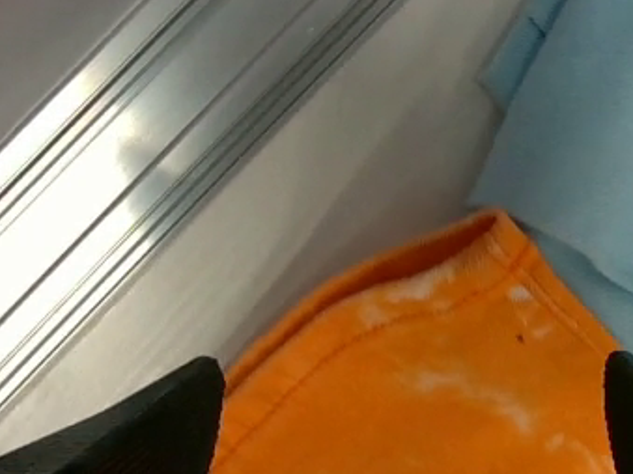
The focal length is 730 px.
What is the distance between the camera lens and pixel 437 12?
231 mm

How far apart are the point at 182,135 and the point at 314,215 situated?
0.152ft

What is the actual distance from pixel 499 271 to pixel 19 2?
15.1cm

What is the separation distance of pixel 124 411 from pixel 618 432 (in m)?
0.088

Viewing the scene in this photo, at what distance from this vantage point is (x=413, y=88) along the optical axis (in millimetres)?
233

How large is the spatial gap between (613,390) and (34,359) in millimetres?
172

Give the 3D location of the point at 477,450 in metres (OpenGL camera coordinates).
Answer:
(0.056, -0.075, -0.247)

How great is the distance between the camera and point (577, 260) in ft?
0.682

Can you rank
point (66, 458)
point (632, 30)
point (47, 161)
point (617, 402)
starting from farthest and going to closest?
point (47, 161) → point (632, 30) → point (617, 402) → point (66, 458)

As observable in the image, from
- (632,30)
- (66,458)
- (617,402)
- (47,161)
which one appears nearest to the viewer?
(66,458)

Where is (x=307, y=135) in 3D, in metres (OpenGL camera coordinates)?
(-0.002, 0.031, -0.231)

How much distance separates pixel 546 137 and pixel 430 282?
0.052 meters

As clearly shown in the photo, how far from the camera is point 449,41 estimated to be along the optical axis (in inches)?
9.14

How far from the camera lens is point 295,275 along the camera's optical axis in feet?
0.774

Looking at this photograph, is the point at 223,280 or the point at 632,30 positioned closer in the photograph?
the point at 632,30

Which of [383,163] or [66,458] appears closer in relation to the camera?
[66,458]

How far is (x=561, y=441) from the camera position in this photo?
0.247 meters

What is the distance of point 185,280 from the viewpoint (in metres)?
0.232

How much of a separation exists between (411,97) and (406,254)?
0.056 metres

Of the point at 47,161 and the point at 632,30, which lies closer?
the point at 632,30

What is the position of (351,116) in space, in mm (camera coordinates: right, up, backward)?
(12, 37, -232)

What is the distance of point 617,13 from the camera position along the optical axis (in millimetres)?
200

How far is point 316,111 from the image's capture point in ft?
0.755
